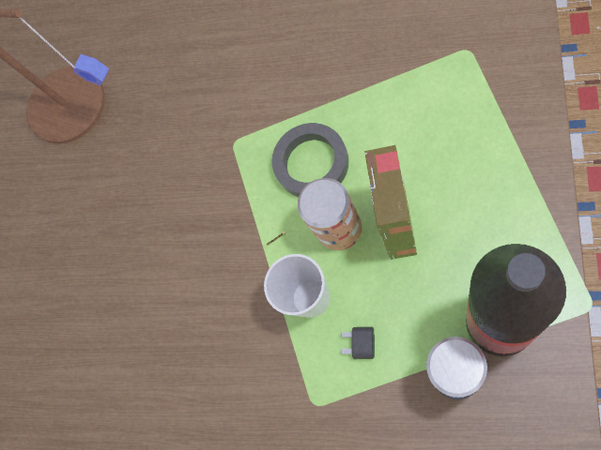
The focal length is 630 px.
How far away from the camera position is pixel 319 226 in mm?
777

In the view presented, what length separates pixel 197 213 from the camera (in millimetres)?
955

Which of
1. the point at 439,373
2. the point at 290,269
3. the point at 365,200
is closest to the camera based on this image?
the point at 439,373

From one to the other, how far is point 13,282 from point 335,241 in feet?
1.705

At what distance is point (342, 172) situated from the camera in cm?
89.5

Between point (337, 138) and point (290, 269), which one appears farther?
point (337, 138)

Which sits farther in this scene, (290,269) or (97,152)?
(97,152)

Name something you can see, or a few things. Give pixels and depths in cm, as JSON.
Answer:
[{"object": "bottle", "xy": [513, 298], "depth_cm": 54.7}, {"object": "can", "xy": [330, 214], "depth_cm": 77.5}, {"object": "plug", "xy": [361, 343], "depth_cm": 82.4}]

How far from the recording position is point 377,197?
0.722 metres

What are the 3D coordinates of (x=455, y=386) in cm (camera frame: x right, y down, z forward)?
(17.0, 17.7, 68.5)

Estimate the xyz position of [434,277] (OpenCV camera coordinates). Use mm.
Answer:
(181, 70, 845)

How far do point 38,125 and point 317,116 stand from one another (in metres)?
0.466

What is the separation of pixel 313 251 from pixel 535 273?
0.418m

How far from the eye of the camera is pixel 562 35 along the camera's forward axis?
5.496 ft

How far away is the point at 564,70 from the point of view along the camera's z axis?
1.645 metres

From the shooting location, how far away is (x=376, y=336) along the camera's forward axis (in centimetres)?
84.1

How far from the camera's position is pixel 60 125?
104.2 centimetres

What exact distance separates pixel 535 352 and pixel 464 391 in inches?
6.39
